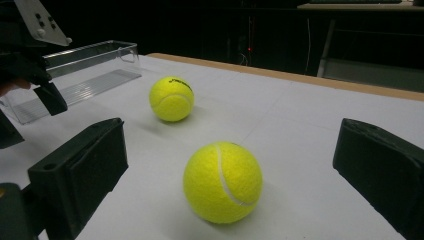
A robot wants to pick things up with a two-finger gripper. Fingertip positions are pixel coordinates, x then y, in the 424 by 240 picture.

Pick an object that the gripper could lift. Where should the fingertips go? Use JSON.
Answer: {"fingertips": [[188, 216], [264, 170]]}

